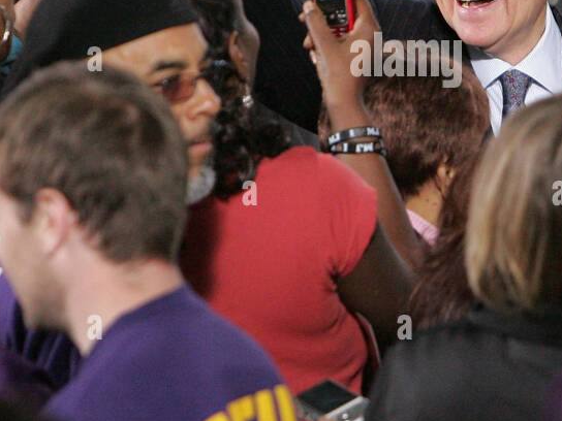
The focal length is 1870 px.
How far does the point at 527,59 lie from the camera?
3743mm

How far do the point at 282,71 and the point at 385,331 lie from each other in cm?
83

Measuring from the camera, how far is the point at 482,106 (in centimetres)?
328

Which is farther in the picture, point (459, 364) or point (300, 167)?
point (300, 167)

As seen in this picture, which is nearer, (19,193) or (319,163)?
(19,193)

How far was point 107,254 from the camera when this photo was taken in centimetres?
211

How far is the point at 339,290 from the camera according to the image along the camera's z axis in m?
2.81

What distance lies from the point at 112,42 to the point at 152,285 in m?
0.66

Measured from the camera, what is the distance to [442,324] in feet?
7.48

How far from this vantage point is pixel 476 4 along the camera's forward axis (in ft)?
12.1

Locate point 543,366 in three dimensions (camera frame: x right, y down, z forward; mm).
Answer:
(305, 182, 2168)

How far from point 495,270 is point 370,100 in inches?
43.3

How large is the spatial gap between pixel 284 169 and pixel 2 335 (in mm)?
480

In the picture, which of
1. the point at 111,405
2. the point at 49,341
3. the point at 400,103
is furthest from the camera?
the point at 400,103

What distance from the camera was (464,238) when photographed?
2.59 metres

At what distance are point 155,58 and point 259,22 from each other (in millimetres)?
853

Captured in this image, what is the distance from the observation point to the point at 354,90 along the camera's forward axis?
3.20 m

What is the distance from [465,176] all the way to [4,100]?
0.79 m

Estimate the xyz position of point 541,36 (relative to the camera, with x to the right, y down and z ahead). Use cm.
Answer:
(53, -35, 376)

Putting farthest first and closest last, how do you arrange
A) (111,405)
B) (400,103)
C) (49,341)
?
(400,103)
(49,341)
(111,405)

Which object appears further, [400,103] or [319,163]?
[400,103]

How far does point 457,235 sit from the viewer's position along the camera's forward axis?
260 centimetres

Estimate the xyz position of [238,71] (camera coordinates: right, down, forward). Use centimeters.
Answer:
(-6, -21, 281)
